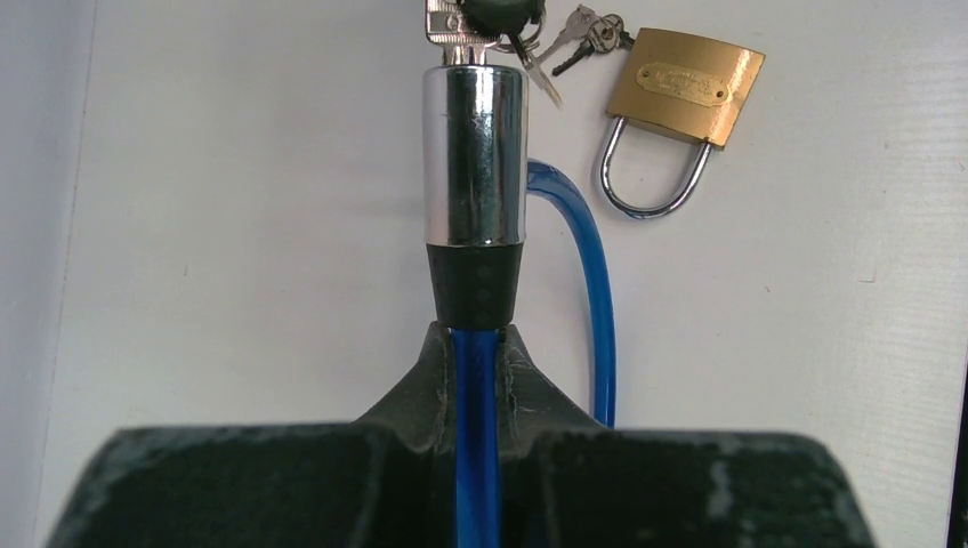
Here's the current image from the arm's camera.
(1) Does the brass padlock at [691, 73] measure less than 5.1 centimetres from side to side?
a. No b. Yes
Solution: a. No
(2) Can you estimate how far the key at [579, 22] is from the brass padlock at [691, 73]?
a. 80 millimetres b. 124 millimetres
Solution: a. 80 millimetres
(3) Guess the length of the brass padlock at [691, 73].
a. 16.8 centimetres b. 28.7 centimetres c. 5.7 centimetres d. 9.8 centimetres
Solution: d. 9.8 centimetres
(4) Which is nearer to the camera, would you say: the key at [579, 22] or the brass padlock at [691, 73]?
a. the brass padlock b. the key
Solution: a. the brass padlock
